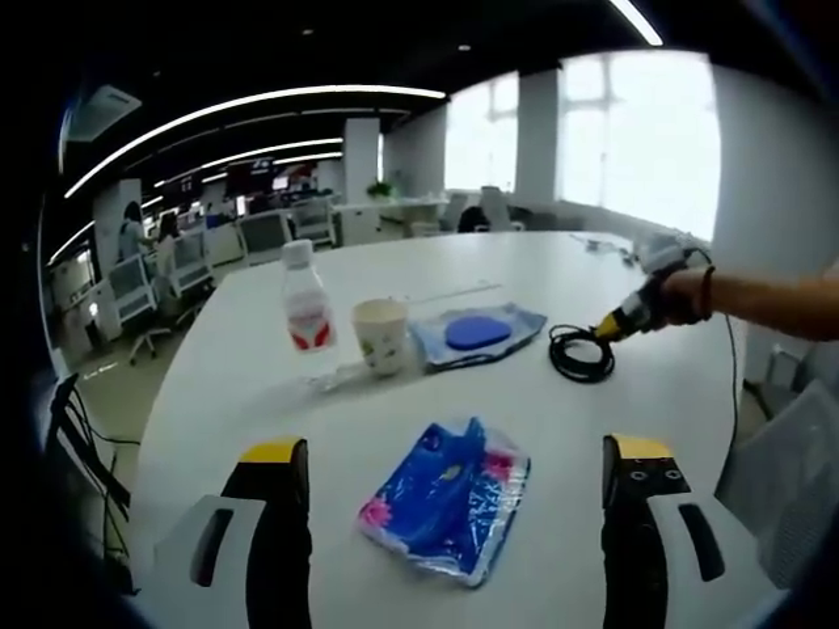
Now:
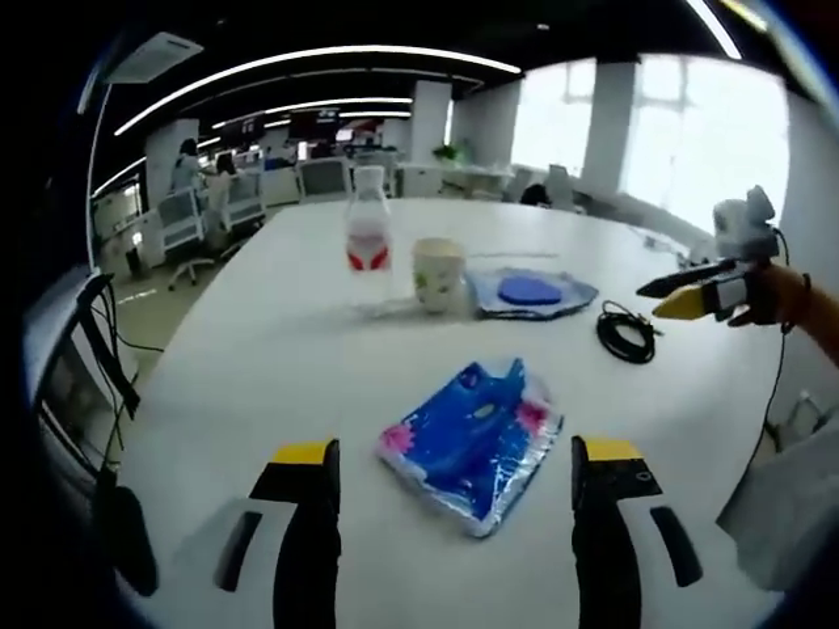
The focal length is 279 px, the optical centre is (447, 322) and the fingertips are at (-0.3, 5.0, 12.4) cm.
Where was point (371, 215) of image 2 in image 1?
[307, 291]
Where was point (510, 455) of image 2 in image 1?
[485, 507]
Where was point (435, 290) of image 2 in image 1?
[383, 355]
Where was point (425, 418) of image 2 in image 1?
[398, 488]
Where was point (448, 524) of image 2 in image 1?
[438, 584]
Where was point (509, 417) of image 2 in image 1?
[476, 473]
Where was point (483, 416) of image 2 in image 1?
[451, 477]
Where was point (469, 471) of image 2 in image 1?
[449, 531]
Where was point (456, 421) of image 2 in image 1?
[426, 487]
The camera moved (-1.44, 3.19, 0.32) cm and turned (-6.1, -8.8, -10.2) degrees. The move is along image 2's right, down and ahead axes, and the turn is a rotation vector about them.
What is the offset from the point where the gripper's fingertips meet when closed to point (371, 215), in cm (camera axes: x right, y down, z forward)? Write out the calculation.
In image 1: (307, 291)
Lens distortion: too large to triangulate
Estimated depth ≈ 26.6 cm
Right of the camera ≈ -7.9 cm
Down from the camera ≈ -11.1 cm
From the fingertips = (right, down, depth) − fingertips = (-7.9, -11.1, 26.6) − (-0.3, 5.0, 12.4) = (-7.6, -16.1, 14.2) cm
Between the fingers? no
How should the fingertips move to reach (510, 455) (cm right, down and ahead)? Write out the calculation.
In image 1: (485, 507)
Lens distortion: too large to triangulate
Estimated depth ≈ 19.1 cm
Right of the camera ≈ 4.8 cm
Down from the camera ≈ 10.1 cm
From the fingertips = (right, down, depth) − fingertips = (4.8, 10.1, 19.1) − (-0.3, 5.0, 12.4) = (5.1, 5.1, 6.7) cm
Between the fingers? no
